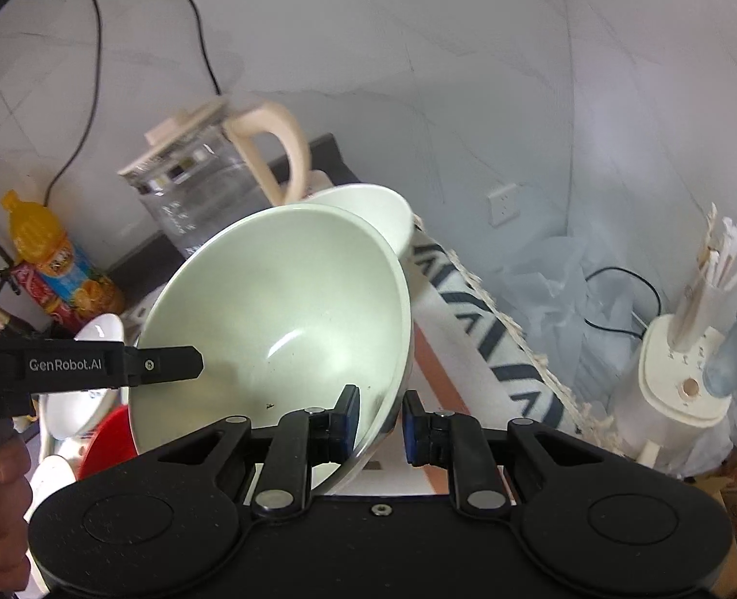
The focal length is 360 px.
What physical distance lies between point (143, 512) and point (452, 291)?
286 millimetres

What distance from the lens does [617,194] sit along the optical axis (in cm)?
64.8

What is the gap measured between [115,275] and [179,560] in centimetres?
60.9

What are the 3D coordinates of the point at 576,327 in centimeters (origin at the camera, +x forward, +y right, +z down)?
(73.9, 48.4, 6.3)

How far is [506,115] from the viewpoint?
60.3 centimetres

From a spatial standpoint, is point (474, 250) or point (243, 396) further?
point (474, 250)

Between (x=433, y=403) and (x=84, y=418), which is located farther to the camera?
(x=84, y=418)

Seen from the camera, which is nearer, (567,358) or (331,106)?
(331,106)

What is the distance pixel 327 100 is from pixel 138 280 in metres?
0.406

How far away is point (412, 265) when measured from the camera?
34.8 centimetres

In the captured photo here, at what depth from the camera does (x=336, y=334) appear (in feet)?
0.623

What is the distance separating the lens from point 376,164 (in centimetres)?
58.6

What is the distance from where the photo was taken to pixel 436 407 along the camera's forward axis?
0.824 feet

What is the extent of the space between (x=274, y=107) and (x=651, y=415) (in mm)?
648

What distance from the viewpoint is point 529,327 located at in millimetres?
763

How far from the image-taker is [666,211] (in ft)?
1.729

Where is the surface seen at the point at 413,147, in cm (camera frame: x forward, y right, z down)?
(59.0, 7.6, -26.6)

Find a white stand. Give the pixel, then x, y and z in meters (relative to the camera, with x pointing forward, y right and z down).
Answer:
[681,377], at (0.386, 0.476, 0.116)

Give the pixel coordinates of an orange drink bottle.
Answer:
[56, 265]
